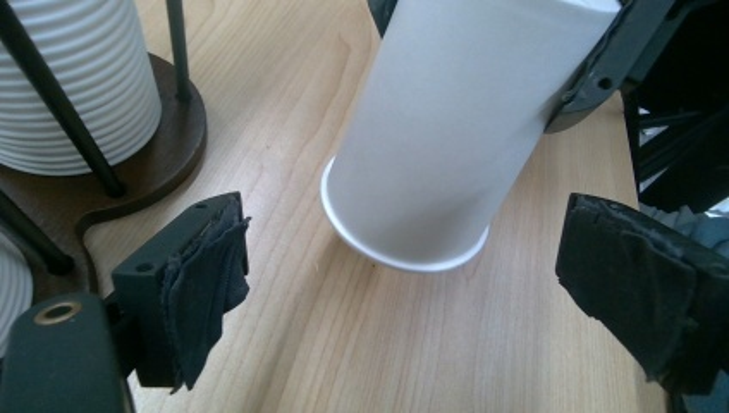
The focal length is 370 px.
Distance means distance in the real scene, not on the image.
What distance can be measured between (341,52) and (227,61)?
8.1 cm

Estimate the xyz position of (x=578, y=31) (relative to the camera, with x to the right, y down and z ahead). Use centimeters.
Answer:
(5.1, -4.2, 8.9)

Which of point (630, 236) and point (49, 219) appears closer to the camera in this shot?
point (630, 236)

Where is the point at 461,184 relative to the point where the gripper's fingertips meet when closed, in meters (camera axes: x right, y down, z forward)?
(0.021, -0.009, 0.008)

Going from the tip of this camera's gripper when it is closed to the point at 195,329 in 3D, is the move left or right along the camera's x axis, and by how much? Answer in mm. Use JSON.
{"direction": "left", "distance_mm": 42}

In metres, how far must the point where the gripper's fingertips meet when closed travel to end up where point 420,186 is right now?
0.02

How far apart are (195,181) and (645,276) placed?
0.618 feet

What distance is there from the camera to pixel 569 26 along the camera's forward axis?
3.44 inches

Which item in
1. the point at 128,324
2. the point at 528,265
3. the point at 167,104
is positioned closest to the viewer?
the point at 128,324

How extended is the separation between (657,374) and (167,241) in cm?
9.2

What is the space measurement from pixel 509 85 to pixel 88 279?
0.17 m

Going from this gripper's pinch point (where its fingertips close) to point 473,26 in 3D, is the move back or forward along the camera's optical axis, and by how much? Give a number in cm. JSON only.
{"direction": "back", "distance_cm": 2.1}

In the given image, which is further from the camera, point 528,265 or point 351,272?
point 528,265

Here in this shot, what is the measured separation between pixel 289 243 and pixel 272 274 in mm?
18

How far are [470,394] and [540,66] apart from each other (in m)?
0.15

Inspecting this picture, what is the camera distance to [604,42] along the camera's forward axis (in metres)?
0.10

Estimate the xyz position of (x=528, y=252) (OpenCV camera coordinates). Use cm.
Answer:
(10.0, 2.8, 22.8)

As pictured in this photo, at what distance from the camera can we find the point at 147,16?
24.1 cm

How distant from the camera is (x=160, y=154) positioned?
183 mm

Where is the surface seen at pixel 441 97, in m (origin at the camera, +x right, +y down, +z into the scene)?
(0.021, -0.030, 0.104)

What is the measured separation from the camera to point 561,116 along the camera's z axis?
0.10 m

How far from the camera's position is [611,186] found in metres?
0.28

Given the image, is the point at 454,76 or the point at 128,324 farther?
the point at 454,76

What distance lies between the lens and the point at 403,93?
0.11m

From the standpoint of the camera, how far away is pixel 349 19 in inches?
11.67

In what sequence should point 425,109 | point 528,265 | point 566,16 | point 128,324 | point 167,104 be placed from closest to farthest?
1. point 128,324
2. point 566,16
3. point 425,109
4. point 167,104
5. point 528,265

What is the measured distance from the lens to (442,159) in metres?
0.11
